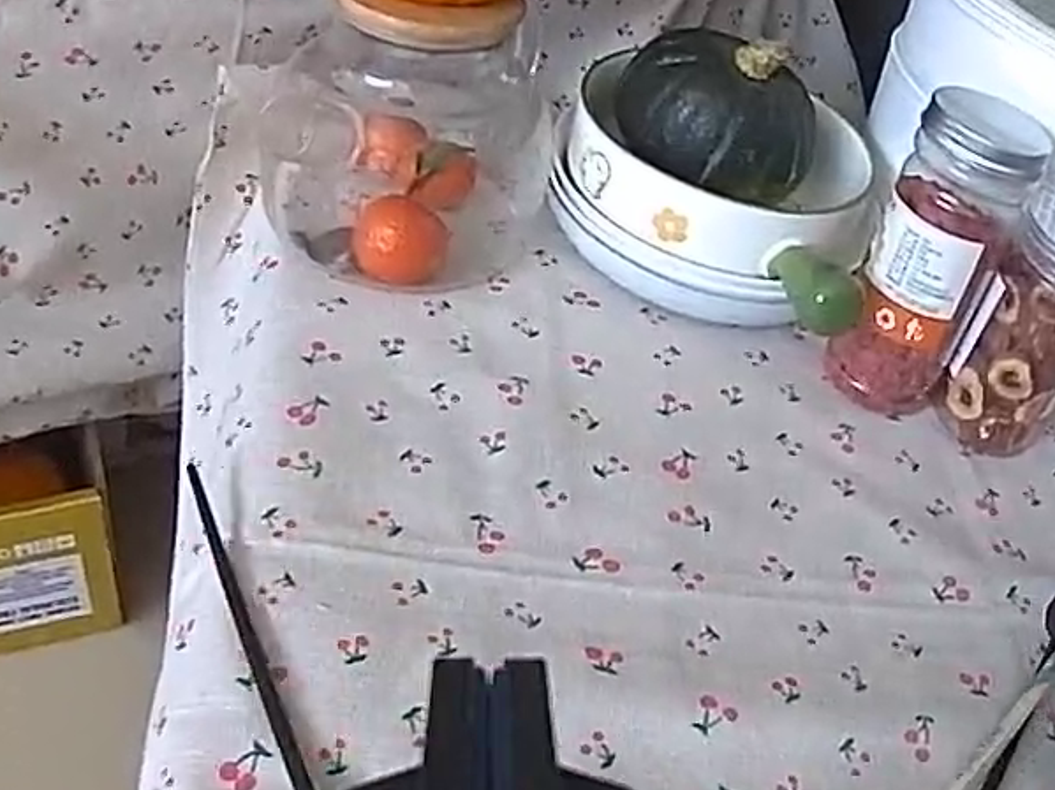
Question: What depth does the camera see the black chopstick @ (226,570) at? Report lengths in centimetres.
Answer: Approximately 36.4 centimetres.

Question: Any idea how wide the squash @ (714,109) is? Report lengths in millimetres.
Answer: Maybe 98 millimetres.

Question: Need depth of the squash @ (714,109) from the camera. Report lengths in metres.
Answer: Estimated at 0.466 metres.

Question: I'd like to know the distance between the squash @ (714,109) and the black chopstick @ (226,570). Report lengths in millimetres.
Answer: Roughly 289 millimetres.

